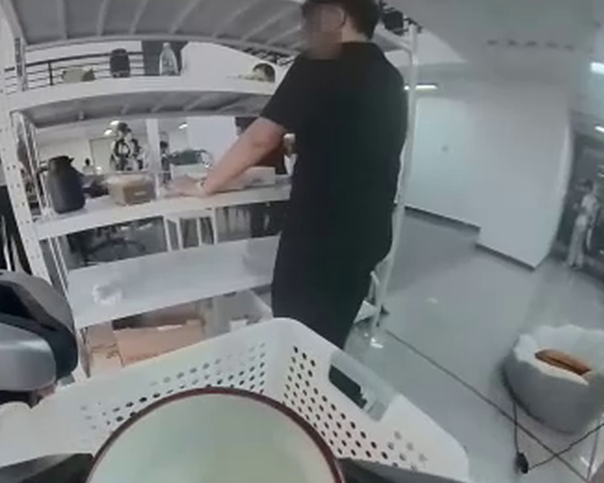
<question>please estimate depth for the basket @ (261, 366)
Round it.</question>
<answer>In camera coordinates, the basket @ (261, 366) has a depth of 0.3 metres.</answer>
